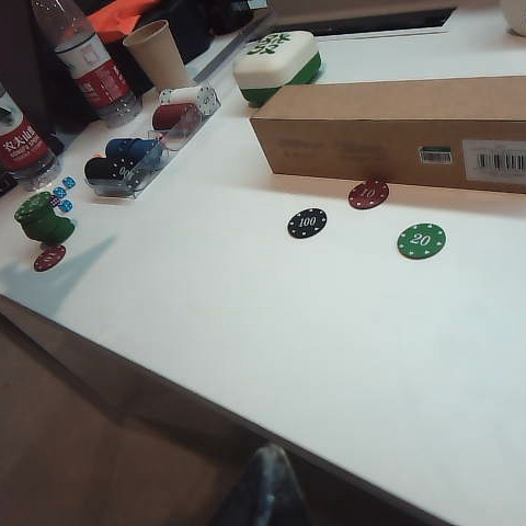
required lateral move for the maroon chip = right
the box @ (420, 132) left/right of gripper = right
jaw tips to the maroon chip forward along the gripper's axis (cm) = 37
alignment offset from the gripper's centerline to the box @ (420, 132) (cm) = right by 9, down by 4
